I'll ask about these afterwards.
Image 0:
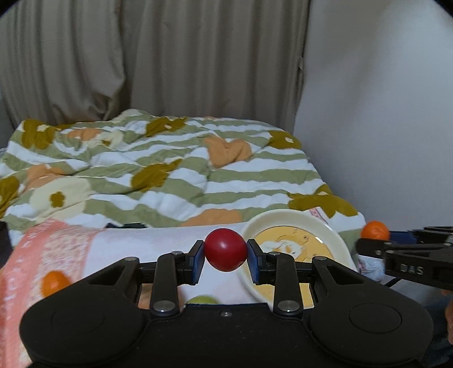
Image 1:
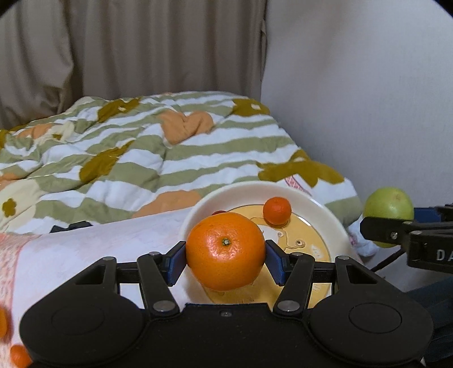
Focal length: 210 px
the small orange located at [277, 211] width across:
4 cm
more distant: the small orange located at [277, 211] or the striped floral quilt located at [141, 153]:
the striped floral quilt
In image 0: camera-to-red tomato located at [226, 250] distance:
13 cm
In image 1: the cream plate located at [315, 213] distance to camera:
26 cm
